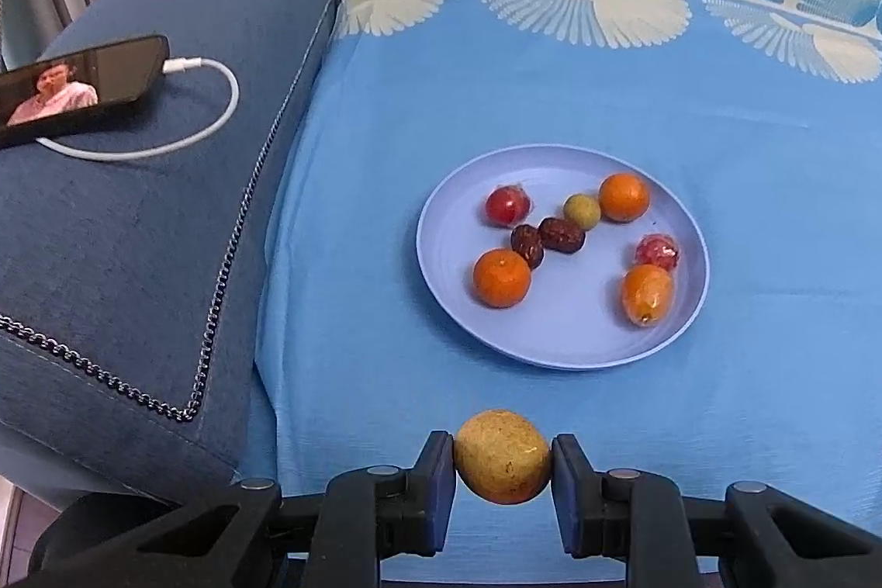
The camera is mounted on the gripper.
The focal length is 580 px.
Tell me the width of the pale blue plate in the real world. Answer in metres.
0.198 m
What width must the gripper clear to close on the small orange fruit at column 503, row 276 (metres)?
0.037 m
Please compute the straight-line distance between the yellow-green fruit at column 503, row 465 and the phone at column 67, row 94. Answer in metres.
0.304 m
